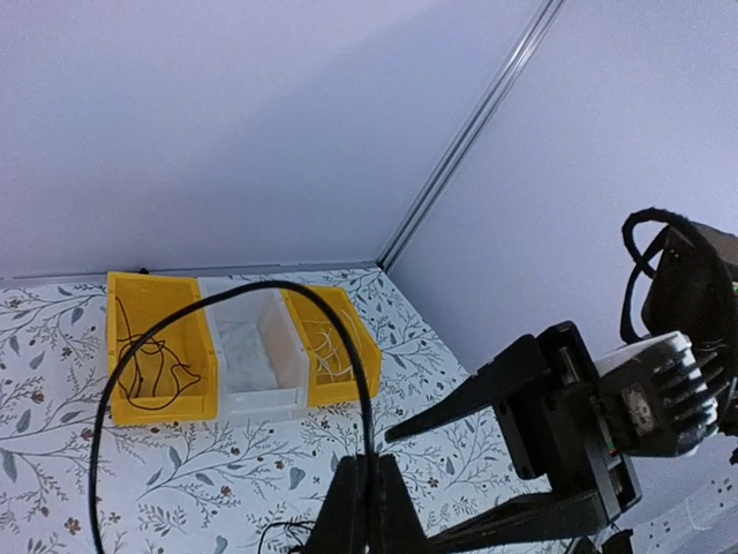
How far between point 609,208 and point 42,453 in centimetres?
89.0

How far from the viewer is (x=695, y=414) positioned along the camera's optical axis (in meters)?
0.079

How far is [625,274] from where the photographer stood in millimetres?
594

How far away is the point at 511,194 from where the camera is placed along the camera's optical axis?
2.442 feet

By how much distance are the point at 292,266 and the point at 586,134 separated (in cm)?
62.9

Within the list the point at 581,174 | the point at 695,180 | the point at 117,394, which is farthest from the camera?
the point at 581,174

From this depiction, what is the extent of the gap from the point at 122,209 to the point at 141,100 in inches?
6.31

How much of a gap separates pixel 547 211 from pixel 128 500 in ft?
2.582

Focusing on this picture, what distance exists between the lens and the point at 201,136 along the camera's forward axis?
473mm

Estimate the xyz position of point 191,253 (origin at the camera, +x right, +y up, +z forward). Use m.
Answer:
(-0.286, 0.030, 0.606)

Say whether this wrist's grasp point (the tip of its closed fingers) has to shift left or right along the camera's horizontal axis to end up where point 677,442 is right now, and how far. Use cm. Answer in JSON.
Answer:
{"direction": "right", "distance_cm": 8.9}

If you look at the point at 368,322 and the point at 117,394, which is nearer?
the point at 117,394

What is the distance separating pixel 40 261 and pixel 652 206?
0.973 m

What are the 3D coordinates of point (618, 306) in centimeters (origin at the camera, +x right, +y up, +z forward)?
(45.5, -6.3, 60.5)

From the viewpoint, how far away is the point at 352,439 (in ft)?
1.670

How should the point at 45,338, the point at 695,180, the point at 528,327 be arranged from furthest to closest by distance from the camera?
1. the point at 528,327
2. the point at 695,180
3. the point at 45,338

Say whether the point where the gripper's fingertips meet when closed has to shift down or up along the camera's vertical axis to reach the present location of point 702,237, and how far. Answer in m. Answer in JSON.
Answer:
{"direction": "up", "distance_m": 0.069}

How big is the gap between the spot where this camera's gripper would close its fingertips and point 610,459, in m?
0.126

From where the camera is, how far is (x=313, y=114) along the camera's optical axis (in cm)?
55.3

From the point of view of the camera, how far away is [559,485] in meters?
0.157

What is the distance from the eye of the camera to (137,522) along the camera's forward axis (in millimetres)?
289

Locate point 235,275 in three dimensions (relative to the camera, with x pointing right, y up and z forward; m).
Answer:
(-0.222, -0.006, 0.651)

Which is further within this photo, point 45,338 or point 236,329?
point 236,329

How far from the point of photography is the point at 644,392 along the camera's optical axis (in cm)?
9.8

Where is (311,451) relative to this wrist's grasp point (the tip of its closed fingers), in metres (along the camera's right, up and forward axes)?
(-0.069, -0.178, 0.370)

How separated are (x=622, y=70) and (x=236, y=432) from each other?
2.813 ft

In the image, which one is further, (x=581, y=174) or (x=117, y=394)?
(x=581, y=174)
